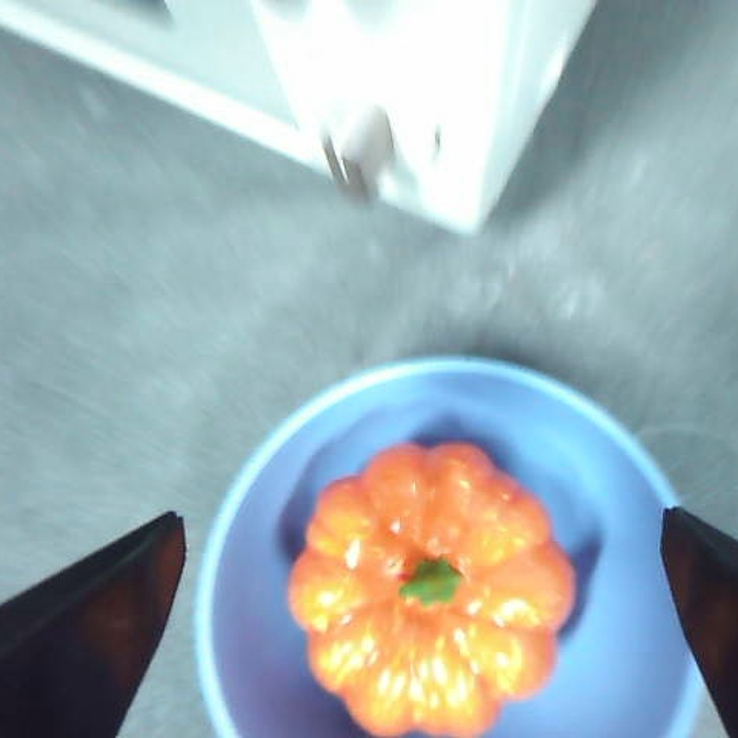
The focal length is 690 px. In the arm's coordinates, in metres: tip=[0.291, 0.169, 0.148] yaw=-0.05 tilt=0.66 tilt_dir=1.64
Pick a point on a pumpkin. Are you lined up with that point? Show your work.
Pumpkin: pixel (434, 591)
Going straight down, the gripper lands at: (445, 544)
Offset right in the picture: about -0.002 m
Offset up in the picture: about -0.012 m
Picture right, in the arm's axes = (cos(yaw), sin(yaw)) = (cos(-0.05), sin(-0.05)) = (0.999, -0.050)
Picture up, in the arm's axes = (-sin(yaw), cos(yaw)) = (0.050, 0.999)
Move = offset right * picture right + offset up * picture up = -0.002 * (0.999, -0.050) + (-0.012) * (0.050, 0.999) = (-0.003, -0.012) m
New position = tip + move = (0.291, 0.169) + (-0.003, -0.012) = (0.288, 0.157) m
Length of the move = sqrt((-0.003)^2 + (-0.012)^2) = 0.012 m
Lined up (within 0.02 m)? 0.012 < 0.02, so yes
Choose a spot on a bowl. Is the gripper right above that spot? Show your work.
Bowl: pixel (265, 492)
Going straight down, the gripper lands at: (445, 544)
Offset right in the picture: about -0.053 m
Offset up in the picture: about 0.014 m
Picture right, in the arm's axes = (cos(yaw), sin(yaw)) = (cos(-0.05), sin(-0.05)) = (0.999, -0.050)
Picture up, in the arm's axes = (-sin(yaw), cos(yaw)) = (0.050, 0.999)
Move = offset right * picture right + offset up * picture up = -0.053 * (0.999, -0.050) + 0.014 * (0.050, 0.999) = (-0.052, 0.017) m
New position = tip + move = (0.291, 0.169) + (-0.052, 0.017) = (0.239, 0.186) m
Length of the move = sqrt((-0.052)^2 + 0.017^2) = 0.055 m
Lined up (within 0.02 m)? 0.055 >= 0.02, so no
